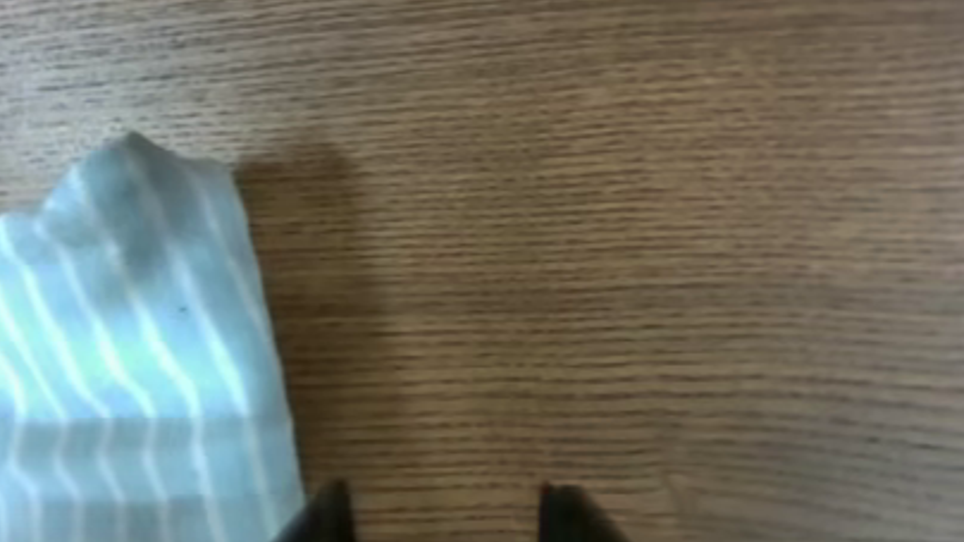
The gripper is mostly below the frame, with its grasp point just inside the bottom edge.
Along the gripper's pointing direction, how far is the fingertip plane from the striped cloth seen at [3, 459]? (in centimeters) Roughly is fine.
Approx. 6 centimeters
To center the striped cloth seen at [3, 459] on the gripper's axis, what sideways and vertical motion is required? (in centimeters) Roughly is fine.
10 centimeters left and 4 centimeters down
